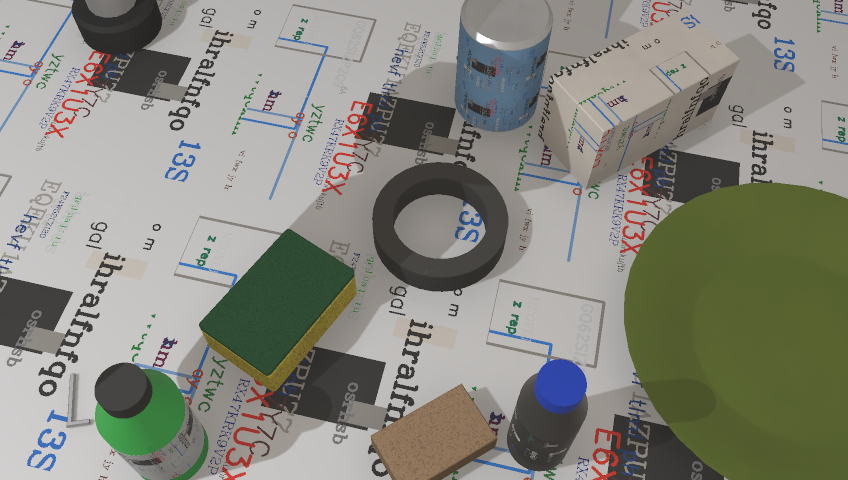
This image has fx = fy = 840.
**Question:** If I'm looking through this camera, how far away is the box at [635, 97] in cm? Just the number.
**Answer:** 66.5

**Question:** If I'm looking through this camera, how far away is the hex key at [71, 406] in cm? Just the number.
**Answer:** 60.7

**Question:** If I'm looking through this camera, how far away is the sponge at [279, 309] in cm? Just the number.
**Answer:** 61.2

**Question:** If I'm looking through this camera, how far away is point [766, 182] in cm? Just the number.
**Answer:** 72.2

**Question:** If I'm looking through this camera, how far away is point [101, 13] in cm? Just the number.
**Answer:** 75.8

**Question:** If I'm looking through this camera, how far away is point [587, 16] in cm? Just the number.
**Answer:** 82.1

